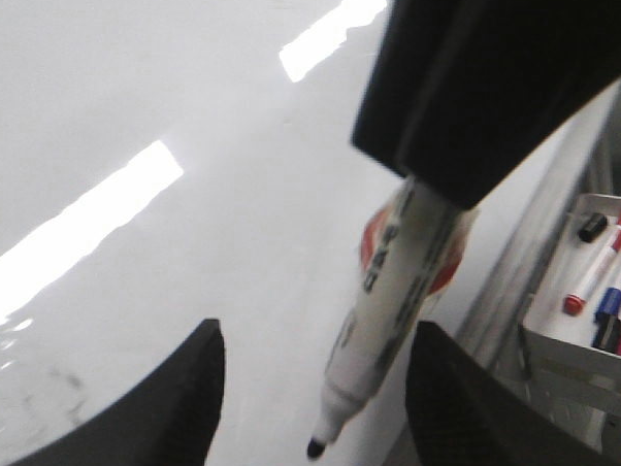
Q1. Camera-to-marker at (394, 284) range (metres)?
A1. 0.125

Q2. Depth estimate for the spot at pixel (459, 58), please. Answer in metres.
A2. 0.105

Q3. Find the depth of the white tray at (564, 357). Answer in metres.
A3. 0.399

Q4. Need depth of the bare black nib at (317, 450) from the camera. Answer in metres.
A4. 0.158

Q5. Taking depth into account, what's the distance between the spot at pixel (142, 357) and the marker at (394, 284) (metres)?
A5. 0.114

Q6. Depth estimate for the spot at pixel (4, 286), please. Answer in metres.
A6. 0.192

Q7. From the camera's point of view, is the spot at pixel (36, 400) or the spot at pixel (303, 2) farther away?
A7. spot at pixel (303, 2)

